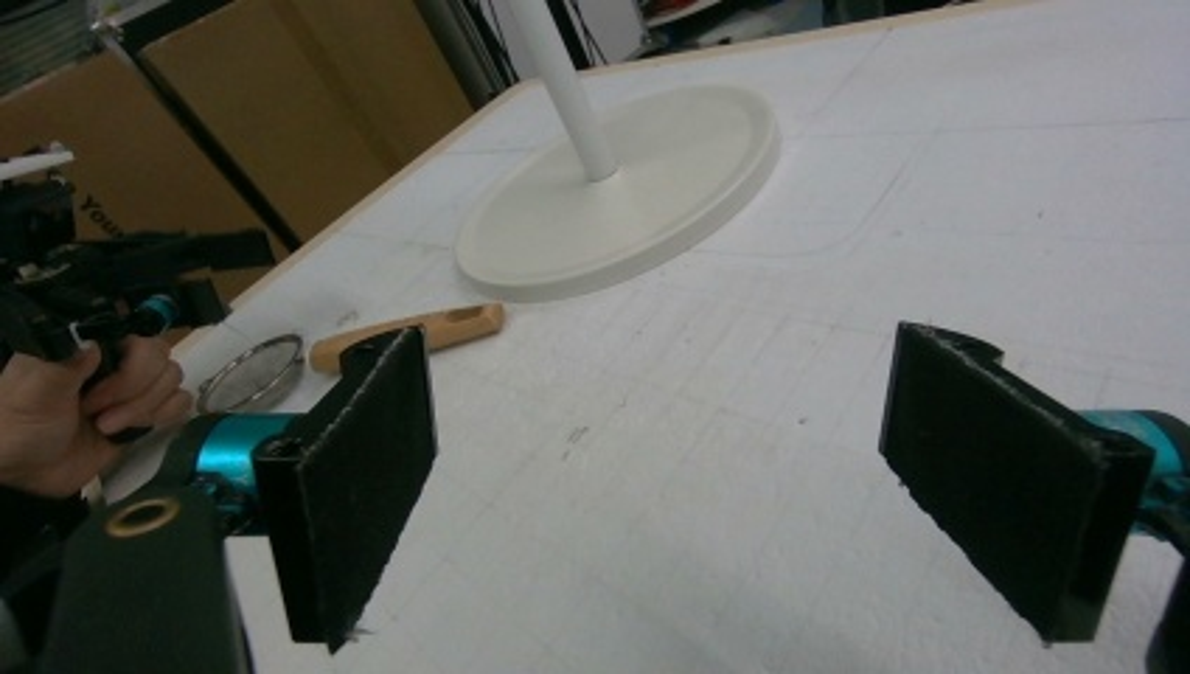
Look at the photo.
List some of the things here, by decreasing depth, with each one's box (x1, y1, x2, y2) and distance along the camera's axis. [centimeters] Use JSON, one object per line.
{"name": "cardboard box", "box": [138, 0, 474, 242], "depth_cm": 184.2}
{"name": "cardboard box", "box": [0, 53, 267, 303], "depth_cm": 155.1}
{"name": "round metal strainer", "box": [196, 334, 303, 413], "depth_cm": 38.8}
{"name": "white round stand", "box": [455, 87, 780, 300], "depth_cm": 34.5}
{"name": "wooden handle", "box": [309, 303, 505, 374], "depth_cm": 31.4}

